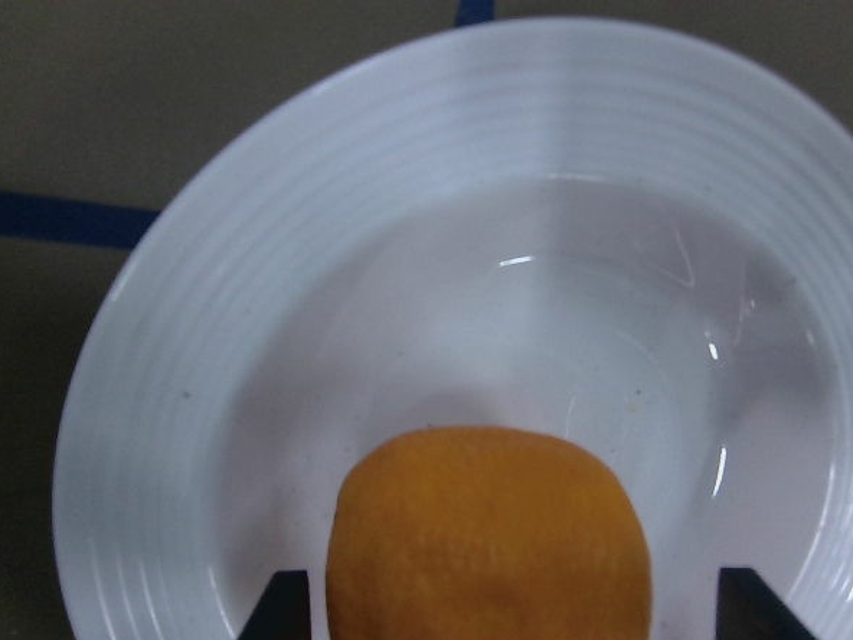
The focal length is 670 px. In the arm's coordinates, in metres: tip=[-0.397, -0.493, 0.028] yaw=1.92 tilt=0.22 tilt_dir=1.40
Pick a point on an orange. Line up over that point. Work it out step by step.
Orange: at (487, 568)
Spot straight below the gripper: (506, 588)
Offset right in the picture: about -0.010 m
Offset up in the picture: about 0.020 m
Picture right, in the arm's axes = (cos(yaw), sin(yaw)) = (cos(1.92), sin(1.92)) = (-0.342, 0.940)
Picture up, in the arm's axes = (-sin(yaw), cos(yaw)) = (-0.940, -0.342)
Move = offset right * picture right + offset up * picture up = -0.010 * (-0.342, 0.940) + 0.020 * (-0.940, -0.342) = (-0.015, -0.016) m
Goal = tip + move = (-0.397, -0.493) + (-0.015, -0.016) = (-0.412, -0.509) m
Length of the move = sqrt((-0.015)^2 + (-0.016)^2) = 0.022 m
Already lined up (within 0.02 m)? 0.022 >= 0.02, so no
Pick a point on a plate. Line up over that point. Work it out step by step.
Plate: at (603, 238)
Spot straight below the gripper: (506, 588)
Offset right in the picture: about 0.028 m
Offset up in the picture: about 0.081 m
Picture right, in the arm's axes = (cos(yaw), sin(yaw)) = (cos(1.92), sin(1.92)) = (-0.342, 0.940)
Picture up, in the arm's axes = (-sin(yaw), cos(yaw)) = (-0.940, -0.342)
Move = offset right * picture right + offset up * picture up = 0.028 * (-0.342, 0.940) + 0.081 * (-0.940, -0.342) = (-0.086, -0.001) m
Goal = tip + move = (-0.397, -0.493) + (-0.086, -0.001) = (-0.483, -0.494) m
Length of the move = sqrt((-0.086)^2 + (-0.001)^2) = 0.086 m
Already lined up (within 0.02 m)? 0.086 >= 0.02, so no
